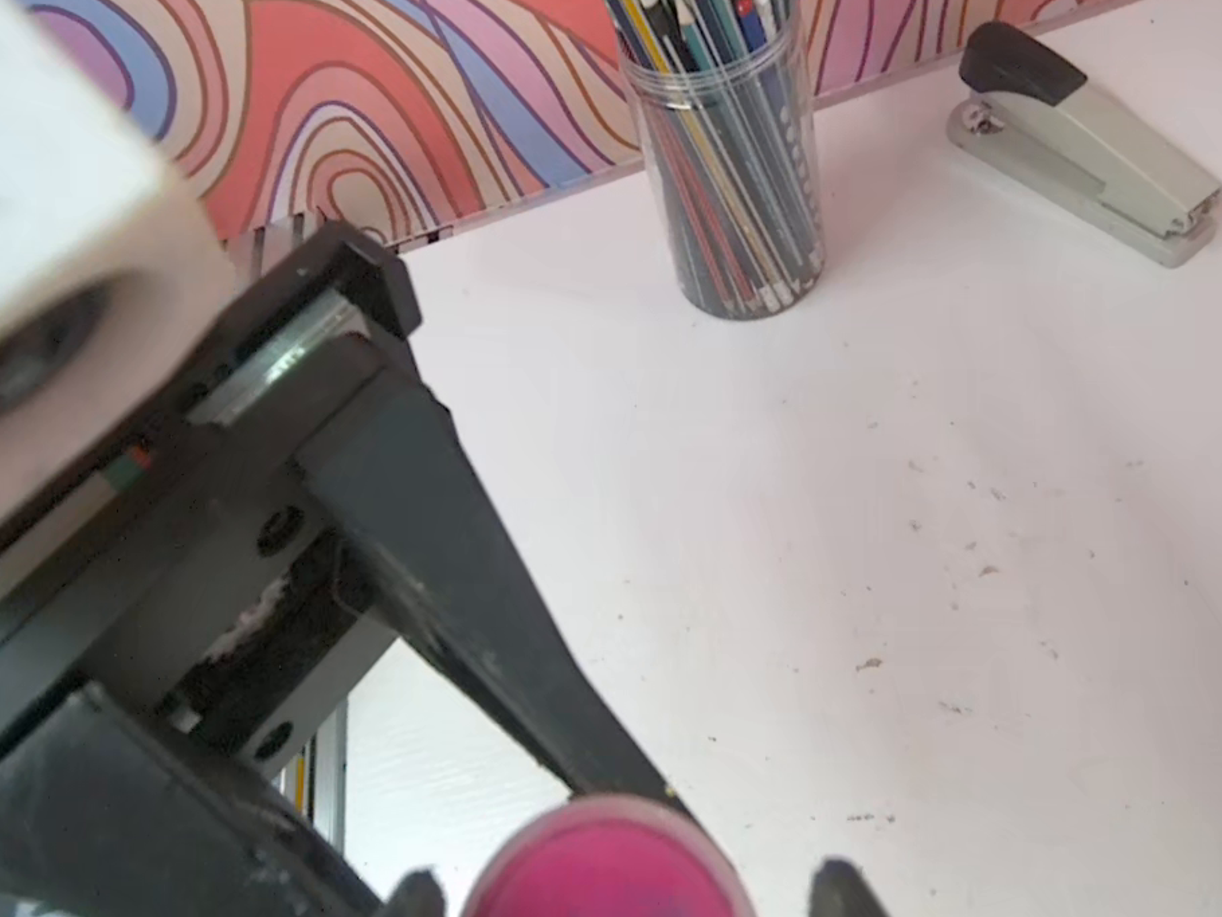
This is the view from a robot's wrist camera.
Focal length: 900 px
the grey stapler at pixel 1042,124 end-to-end length:
14cm
the pencil cup at pixel 720,124 real width:
8cm
camera-nearest of the grey stapler at pixel 1042,124 and the pencil cup at pixel 720,124:
the pencil cup
